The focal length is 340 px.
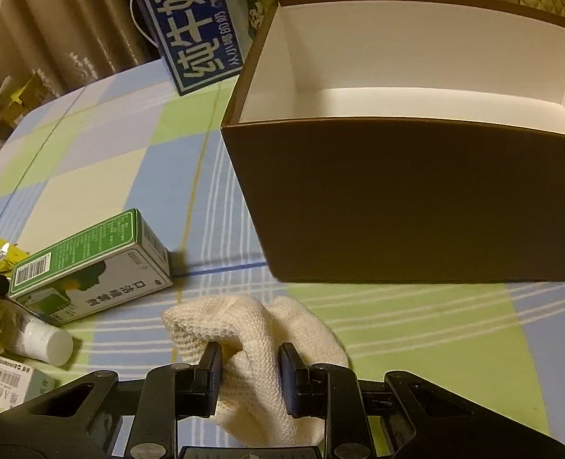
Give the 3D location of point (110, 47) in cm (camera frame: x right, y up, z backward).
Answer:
(-71.8, 82.2, -124.5)

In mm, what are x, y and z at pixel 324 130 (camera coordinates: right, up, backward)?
(17, 39, -132)

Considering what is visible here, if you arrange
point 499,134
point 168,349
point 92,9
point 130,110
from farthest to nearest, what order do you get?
point 92,9 > point 130,110 > point 168,349 > point 499,134

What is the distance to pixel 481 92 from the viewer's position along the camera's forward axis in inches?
13.23

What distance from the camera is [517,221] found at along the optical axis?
0.153m

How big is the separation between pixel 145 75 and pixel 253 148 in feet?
1.569

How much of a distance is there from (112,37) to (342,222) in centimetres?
153.2

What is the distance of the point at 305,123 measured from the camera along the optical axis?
0.430ft

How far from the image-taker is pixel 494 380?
162mm

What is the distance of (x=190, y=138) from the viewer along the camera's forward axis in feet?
1.168

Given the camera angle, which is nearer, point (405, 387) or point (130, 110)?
point (405, 387)

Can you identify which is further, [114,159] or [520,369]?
[114,159]

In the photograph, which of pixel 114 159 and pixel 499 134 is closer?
pixel 499 134

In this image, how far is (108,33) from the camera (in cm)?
119.7

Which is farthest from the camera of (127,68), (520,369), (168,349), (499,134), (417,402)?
(127,68)

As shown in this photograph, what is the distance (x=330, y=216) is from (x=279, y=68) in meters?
0.164

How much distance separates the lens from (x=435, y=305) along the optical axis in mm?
201

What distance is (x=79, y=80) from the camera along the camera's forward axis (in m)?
1.402

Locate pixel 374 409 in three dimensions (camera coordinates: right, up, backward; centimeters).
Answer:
(2.5, -4.6, -8.1)

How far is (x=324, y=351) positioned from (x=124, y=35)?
151.4 cm

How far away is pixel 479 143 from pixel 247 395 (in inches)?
5.33

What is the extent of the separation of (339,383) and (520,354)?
0.531 ft

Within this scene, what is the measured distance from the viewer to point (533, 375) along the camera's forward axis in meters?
0.158
